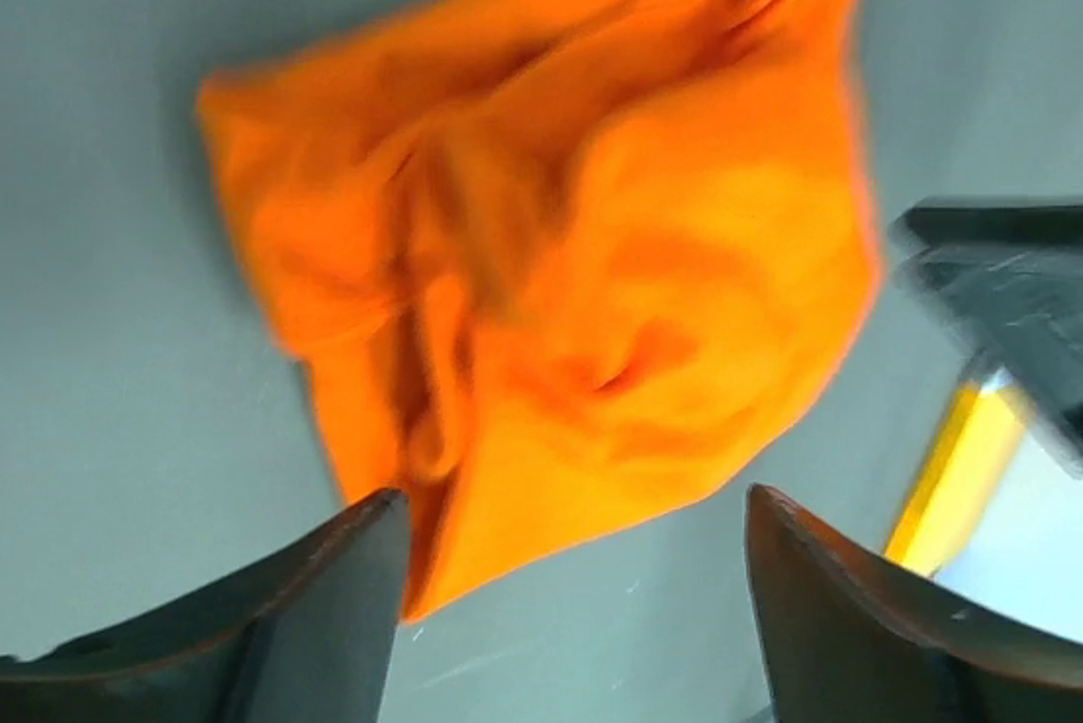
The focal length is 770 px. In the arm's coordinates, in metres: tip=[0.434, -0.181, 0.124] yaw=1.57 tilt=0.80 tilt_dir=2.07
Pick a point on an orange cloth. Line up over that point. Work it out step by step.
Orange cloth: pixel (547, 214)
Where the gripper would land: (373, 367)
Gap right in the image ≈ 0.043 m
Gap up in the image ≈ 0.036 m
Image right, in the arm's axes = (cos(yaw), sin(yaw)) = (cos(1.57), sin(1.57)) = (0.001, 1.000)
Image up, in the arm's axes = (-sin(yaw), cos(yaw)) = (-1.000, 0.001)
Move = gap right * image right + gap up * image up = 0.043 * (0.001, 1.000) + 0.036 * (-1.000, 0.001) = (-0.036, 0.043) m
Target = tip + move = (0.434, -0.181) + (-0.036, 0.043) = (0.398, -0.138) m
Length of the move = sqrt((-0.036)^2 + 0.043^2) = 0.056 m
Lined up before the move (within 0.02 m)? 0.056 >= 0.02, so no
